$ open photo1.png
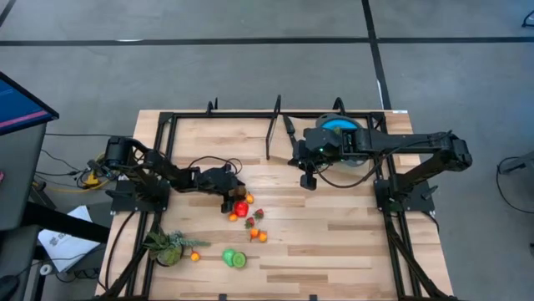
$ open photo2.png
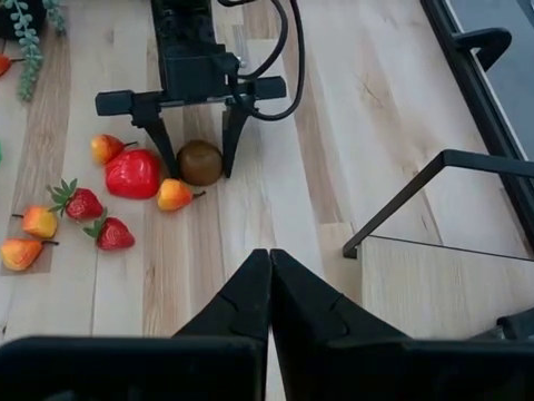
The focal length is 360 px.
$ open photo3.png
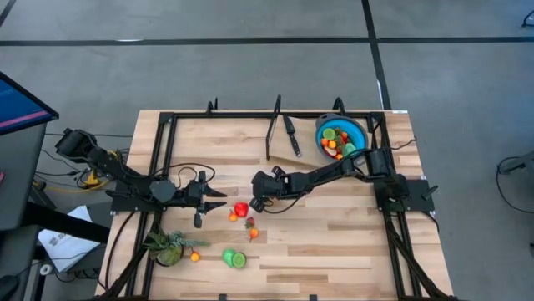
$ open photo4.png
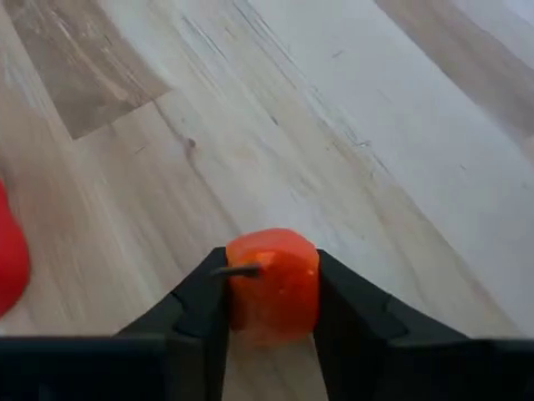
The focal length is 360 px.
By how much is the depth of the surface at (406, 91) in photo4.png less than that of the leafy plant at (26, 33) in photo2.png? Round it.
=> 10 inches.
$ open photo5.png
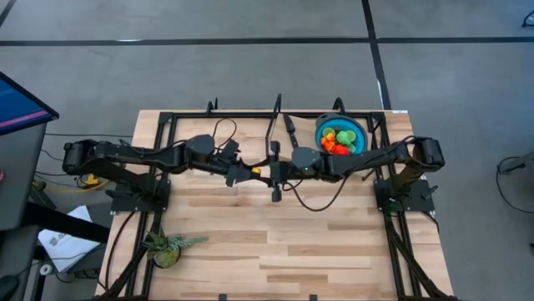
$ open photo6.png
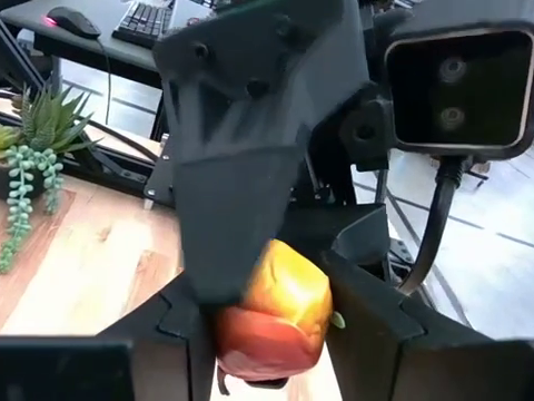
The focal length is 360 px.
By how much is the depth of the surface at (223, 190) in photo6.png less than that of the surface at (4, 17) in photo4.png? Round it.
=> 2 inches.
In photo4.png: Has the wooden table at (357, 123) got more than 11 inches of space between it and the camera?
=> No.
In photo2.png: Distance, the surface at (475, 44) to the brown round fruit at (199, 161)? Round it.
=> About 16 inches.
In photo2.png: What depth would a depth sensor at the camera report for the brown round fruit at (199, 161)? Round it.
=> About 14 inches.
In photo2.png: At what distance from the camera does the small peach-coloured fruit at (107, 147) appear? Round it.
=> About 14 inches.
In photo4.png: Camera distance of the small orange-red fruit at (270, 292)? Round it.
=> About 3 inches.
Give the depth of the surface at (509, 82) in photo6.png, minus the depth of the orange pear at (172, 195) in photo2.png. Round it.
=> -9 inches.
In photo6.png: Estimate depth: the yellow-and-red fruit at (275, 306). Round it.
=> About 3 inches.
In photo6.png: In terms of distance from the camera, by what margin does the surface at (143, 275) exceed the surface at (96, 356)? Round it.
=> About 14 inches.
